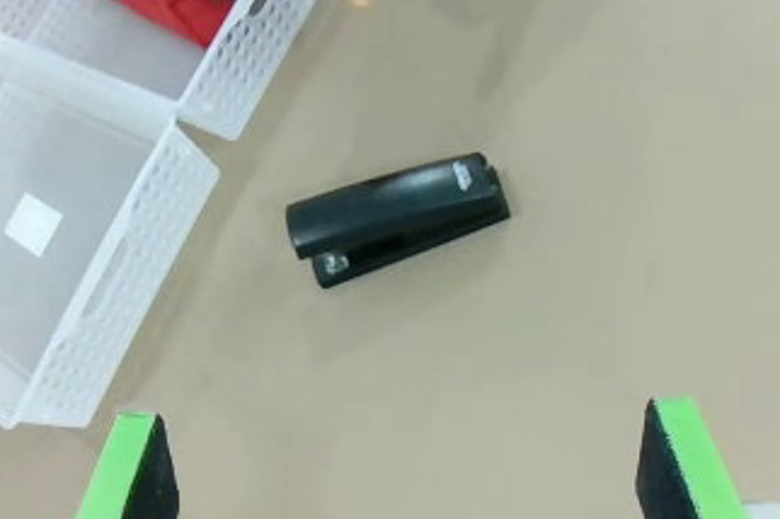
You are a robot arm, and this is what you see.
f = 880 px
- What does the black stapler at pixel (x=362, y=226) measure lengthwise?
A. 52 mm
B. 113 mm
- B
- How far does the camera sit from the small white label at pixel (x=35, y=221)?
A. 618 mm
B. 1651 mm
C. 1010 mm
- A
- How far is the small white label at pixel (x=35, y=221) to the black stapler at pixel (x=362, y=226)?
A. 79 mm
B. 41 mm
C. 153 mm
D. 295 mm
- D
